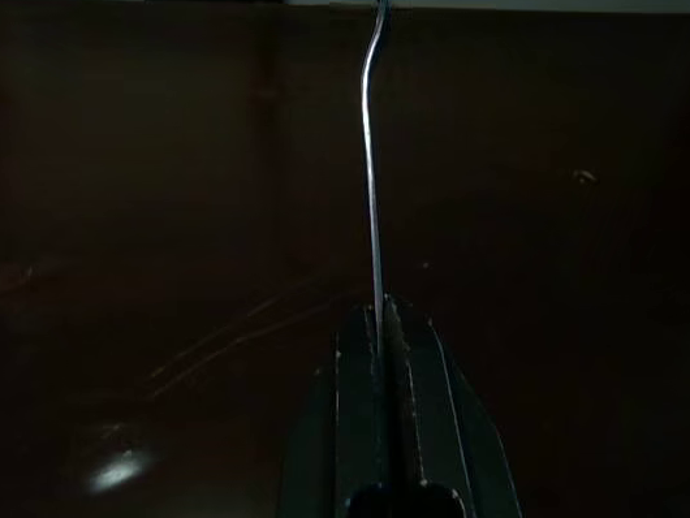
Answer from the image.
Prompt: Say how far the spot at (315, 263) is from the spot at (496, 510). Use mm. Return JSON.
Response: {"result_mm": 197}

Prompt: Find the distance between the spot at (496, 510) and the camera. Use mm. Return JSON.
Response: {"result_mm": 66}

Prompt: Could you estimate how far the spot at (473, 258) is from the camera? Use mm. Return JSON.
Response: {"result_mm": 273}

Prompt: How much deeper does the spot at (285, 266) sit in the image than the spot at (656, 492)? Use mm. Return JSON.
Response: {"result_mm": 73}

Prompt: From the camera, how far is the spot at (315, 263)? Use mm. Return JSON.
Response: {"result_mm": 257}

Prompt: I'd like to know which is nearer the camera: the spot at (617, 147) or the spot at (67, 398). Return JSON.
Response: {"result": "spot at (67, 398)"}

